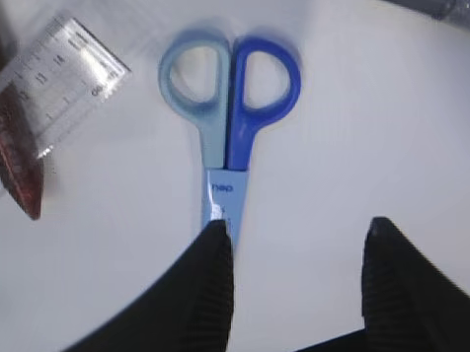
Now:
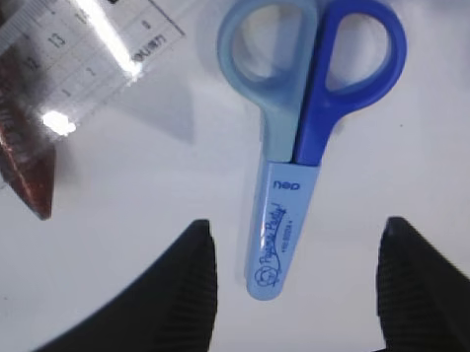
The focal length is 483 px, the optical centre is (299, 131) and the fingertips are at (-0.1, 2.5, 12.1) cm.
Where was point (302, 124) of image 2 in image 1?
[229, 138]
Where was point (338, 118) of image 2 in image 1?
[256, 132]
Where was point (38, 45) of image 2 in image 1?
[28, 82]
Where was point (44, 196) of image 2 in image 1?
[35, 200]
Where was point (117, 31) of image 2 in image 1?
[83, 70]
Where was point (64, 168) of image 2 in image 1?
[51, 179]
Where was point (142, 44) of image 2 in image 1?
[101, 79]
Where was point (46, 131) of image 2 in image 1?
[36, 147]
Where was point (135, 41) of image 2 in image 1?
[96, 77]
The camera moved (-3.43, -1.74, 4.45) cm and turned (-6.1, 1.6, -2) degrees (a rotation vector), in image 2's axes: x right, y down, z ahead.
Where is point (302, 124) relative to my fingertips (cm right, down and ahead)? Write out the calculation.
Same point in image 1: (229, 138)
Lens distortion: small
Without the rotation = (229, 138) rotated by (6.1, -1.6, 2) degrees = (216, 84)
Shift in x = 216 - 302 = -86 px
Pixels from centre = 216 - 299 = -83 px
Depth = (focal length * move right - pixels from centre * move ahead) / shift = (483 * (-3.43) - (-83) * 4.45) / (-86) = (-1656.69 - (-369.35)) / (-86) = -1287.34 / (-86) = 15.0 cm
Right of the camera = (x - centre x) * depth / focal length = (302 - 299) * 15.0 / 483 = 0.1 cm
Down from the camera = (y - centre y) * depth / focal length = (124 - 131) * 15.0 / 483 = -0.2 cm
Offset = (right, down, depth) - fingertips = (0.1, -0.2, 15.0) - (-0.1, 2.5, 12.1) = (0.2, -2.7, 2.9) cm
Between the fingers? no
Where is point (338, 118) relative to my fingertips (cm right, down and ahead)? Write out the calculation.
Same point in image 1: (256, 132)
Lens distortion: small
Without the rotation = (256, 132) rotated by (6.1, -1.6, 2) degrees = (243, 79)
Shift in x = 243 - 338 = -95 px
Pixels from centre = 243 - 299 = -56 px
Depth = (focal length * move right - pixels from centre * move ahead) / shift = (483 * (-3.43) - (-56) * 4.45) / (-95) = (-1656.69 - (-249.2)) / (-95) = -1407.49 / (-95) = 14.8 cm
Right of the camera = (x - centre x) * depth / focal length = (338 - 299) * 14.8 / 483 = 1.2 cm
Down from the camera = (y - centre y) * depth / focal length = (118 - 131) * 14.8 / 483 = -0.4 cm
Offset = (right, down, depth) - fingertips = (1.2, -0.4, 14.8) - (-0.1, 2.5, 12.1) = (1.3, -2.9, 2.7) cm
Between the fingers? no
